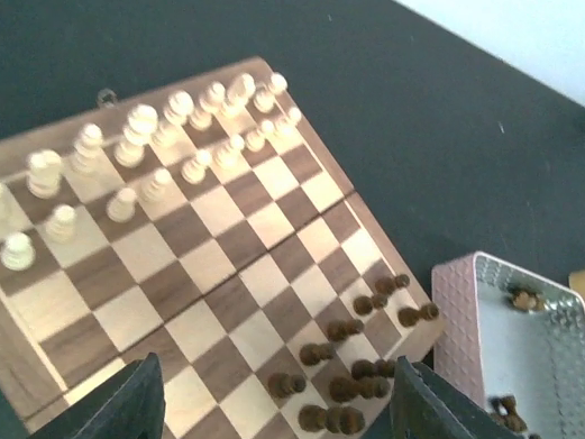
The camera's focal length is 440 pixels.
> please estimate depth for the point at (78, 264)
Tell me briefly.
Approximately 0.249 metres.
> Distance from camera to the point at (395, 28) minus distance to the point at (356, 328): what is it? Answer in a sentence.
The point at (395, 28) is 0.271 metres farther back.
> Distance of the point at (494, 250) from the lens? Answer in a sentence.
Its depth is about 0.504 metres.
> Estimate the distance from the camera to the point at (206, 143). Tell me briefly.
0.326 metres or so.
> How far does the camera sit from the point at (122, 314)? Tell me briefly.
Estimated at 0.252 metres.
